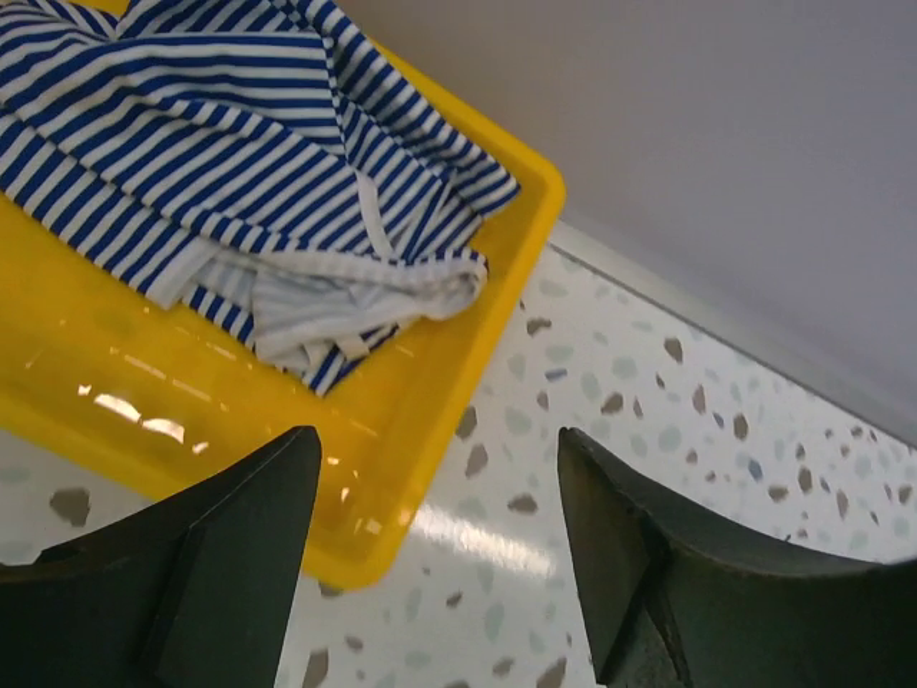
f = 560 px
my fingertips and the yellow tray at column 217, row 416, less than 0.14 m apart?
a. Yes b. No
b
